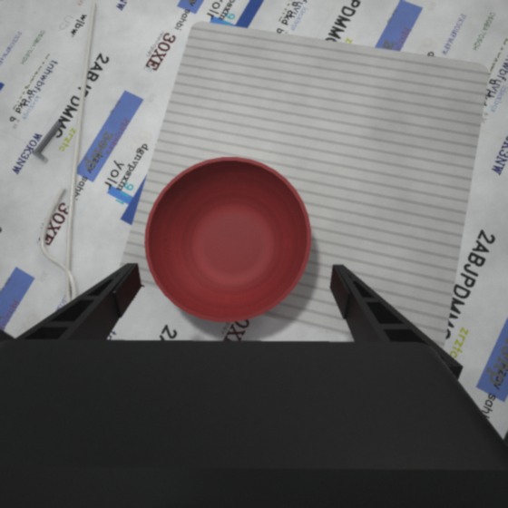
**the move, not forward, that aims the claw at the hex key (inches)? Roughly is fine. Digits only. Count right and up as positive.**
[-7, 2]

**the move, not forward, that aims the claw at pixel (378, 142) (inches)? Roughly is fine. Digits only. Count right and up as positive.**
[5, 2]

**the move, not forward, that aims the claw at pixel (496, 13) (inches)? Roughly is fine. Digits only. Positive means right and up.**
[9, 7]

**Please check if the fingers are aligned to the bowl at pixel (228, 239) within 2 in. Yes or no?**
Yes

